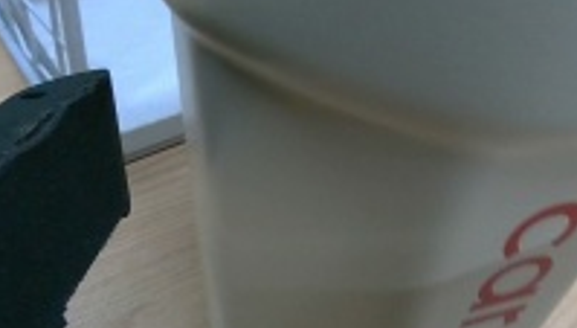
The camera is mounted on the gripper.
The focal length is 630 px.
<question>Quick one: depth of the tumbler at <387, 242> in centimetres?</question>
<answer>8</answer>
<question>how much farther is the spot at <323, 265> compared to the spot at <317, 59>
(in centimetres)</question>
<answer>3</answer>
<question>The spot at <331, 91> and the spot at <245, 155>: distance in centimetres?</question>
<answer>2</answer>
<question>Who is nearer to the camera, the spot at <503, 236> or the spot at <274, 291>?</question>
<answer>spot at <503, 236></answer>
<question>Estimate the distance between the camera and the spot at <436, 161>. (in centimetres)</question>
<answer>7</answer>
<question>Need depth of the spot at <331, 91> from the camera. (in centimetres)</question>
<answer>6</answer>
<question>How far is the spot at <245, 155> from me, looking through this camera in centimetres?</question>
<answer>8</answer>
